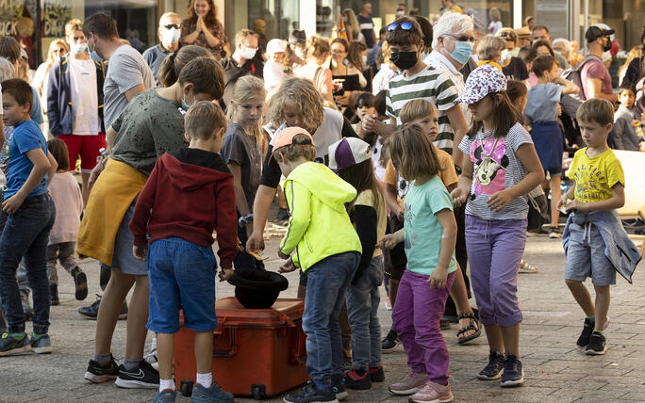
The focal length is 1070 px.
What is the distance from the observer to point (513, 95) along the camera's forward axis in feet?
26.9

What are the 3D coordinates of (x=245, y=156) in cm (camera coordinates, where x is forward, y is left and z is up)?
(665, 48, 28)

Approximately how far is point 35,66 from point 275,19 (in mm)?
7015

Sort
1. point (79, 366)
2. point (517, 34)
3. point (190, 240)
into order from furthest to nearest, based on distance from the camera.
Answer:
1. point (517, 34)
2. point (79, 366)
3. point (190, 240)

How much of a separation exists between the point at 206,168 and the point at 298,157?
0.50 m

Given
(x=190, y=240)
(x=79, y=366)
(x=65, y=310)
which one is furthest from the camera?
(x=65, y=310)

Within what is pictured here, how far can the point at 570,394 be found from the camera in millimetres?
5629

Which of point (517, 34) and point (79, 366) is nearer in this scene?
point (79, 366)

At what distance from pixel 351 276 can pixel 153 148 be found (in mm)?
1391

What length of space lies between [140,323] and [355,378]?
1.23m

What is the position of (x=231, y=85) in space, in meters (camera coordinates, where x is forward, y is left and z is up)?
(11.06, 0.94, 1.21)

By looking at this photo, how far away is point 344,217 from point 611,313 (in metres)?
3.25

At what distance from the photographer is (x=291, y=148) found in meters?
5.62

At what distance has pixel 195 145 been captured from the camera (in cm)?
555

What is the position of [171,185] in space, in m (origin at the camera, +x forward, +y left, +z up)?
(5.43, 0.77, 0.08)

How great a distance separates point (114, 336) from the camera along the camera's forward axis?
7293 mm

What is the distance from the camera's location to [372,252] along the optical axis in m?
5.79

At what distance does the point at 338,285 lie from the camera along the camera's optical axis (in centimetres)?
548

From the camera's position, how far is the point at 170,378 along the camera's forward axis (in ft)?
17.8

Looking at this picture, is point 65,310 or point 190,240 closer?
point 190,240

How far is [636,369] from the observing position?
6.18 metres

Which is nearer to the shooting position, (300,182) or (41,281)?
(300,182)

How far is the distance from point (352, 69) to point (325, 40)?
79cm
